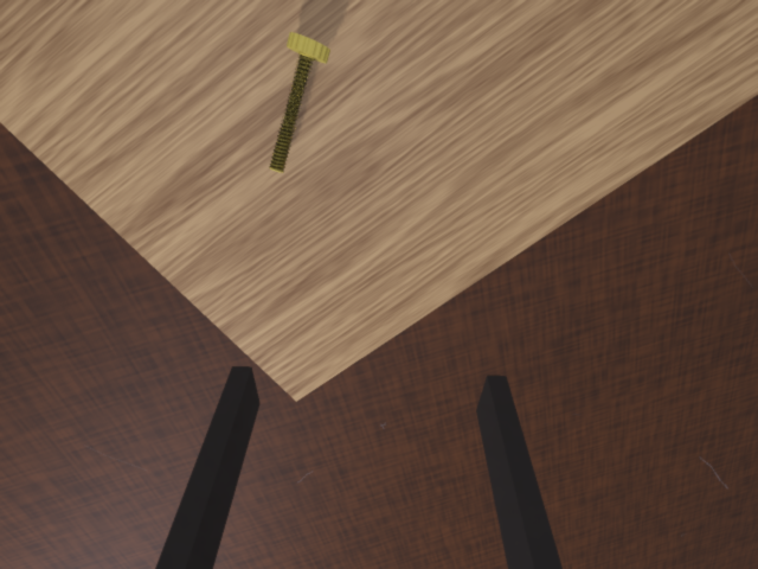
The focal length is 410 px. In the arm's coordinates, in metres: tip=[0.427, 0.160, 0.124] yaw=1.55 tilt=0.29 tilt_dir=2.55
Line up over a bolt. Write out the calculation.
Bolt: pixel (307, 56)
Going straight down, the gripper lands at: (348, 289)
Gap right in the image ≈ -0.013 m
Gap up in the image ≈ 0.078 m
Image right, in the arm's axes = (cos(yaw), sin(yaw)) = (cos(1.55), sin(1.55)) = (0.021, 1.000)
Image up, in the arm's axes = (-sin(yaw), cos(yaw)) = (-1.000, 0.021)
Move = gap right * image right + gap up * image up = -0.013 * (0.021, 1.000) + 0.078 * (-1.000, 0.021) = (-0.078, -0.011) m
Target = tip + move = (0.427, 0.160) + (-0.078, -0.011) = (0.349, 0.149) m
Length of the move = sqrt((-0.078)^2 + (-0.011)^2) = 0.079 m
Lined up before moving (within 0.02 m)? 0.079 >= 0.02, so no
